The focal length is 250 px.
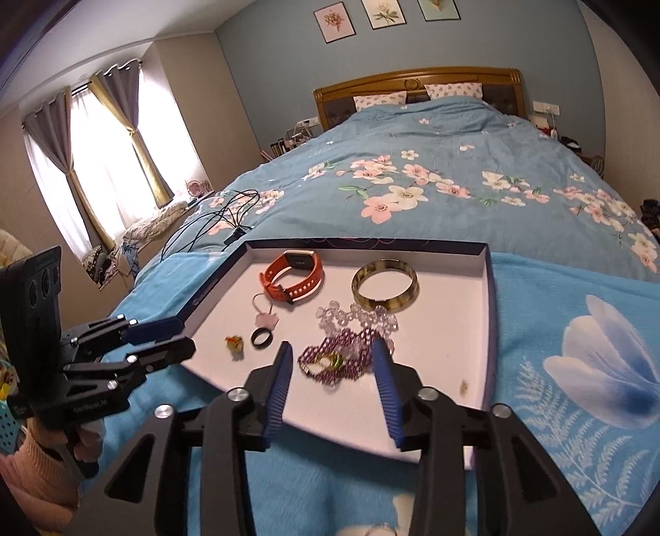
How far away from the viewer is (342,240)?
26.6 centimetres

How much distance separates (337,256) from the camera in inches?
10.84

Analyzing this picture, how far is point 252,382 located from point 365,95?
2.249 m

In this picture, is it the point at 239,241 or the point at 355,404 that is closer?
the point at 355,404

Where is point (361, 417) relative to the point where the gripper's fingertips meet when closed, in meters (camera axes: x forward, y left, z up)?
(0.021, -0.019, -0.051)

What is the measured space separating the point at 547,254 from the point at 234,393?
0.440 meters

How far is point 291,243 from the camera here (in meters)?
0.298

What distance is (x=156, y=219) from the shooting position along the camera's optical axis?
5.827ft

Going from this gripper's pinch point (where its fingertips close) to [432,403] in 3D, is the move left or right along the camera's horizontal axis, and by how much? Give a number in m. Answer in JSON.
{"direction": "right", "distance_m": 0.031}

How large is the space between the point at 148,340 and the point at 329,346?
0.157m

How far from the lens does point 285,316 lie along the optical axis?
0.242 metres

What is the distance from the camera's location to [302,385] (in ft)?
0.596

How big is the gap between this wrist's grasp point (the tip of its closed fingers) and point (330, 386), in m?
0.059

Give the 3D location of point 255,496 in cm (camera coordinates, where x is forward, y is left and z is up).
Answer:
(12.0, 5.1, -14.1)

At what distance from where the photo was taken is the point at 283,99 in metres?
2.038

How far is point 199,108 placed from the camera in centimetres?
179.9

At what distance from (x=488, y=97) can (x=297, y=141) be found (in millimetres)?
1795

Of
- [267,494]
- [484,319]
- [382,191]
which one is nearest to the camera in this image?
[267,494]

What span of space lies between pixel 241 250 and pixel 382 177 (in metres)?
0.409

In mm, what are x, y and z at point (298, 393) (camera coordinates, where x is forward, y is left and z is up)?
(177, 24, -81)

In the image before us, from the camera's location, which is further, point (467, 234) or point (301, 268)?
point (467, 234)

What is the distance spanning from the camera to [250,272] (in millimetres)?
323

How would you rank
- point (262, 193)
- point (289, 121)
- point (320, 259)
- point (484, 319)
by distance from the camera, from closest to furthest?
point (484, 319)
point (320, 259)
point (262, 193)
point (289, 121)

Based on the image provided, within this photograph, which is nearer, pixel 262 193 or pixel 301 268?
pixel 301 268

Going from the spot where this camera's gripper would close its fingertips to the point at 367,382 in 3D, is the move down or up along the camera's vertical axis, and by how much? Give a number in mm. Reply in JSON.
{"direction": "down", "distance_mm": 32}

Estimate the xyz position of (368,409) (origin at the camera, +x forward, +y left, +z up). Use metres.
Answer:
(0.154, -0.025, -0.083)

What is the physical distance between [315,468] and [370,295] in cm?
15.3
